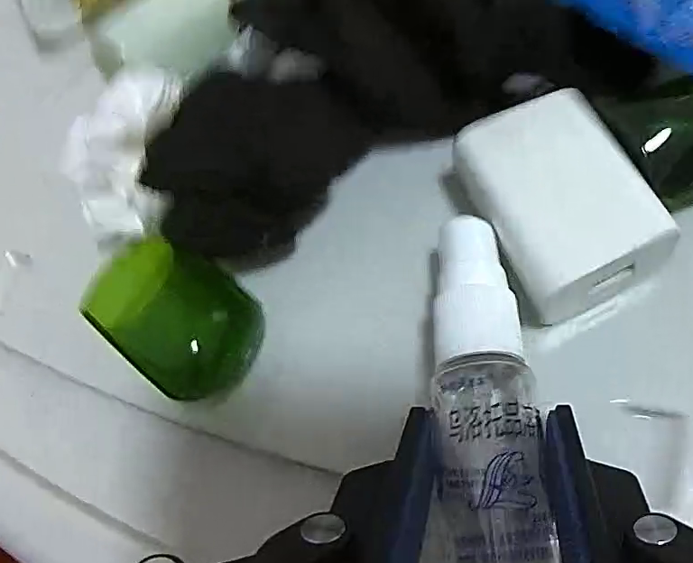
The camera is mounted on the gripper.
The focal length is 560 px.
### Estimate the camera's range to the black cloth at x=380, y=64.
I'd estimate 5.6 inches.

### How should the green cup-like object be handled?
Grip it gently by its sides, as it may be breakable and could roll.

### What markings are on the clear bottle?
Dark printed characters and a line drawing

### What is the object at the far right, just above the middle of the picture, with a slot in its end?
A white USB power adapter

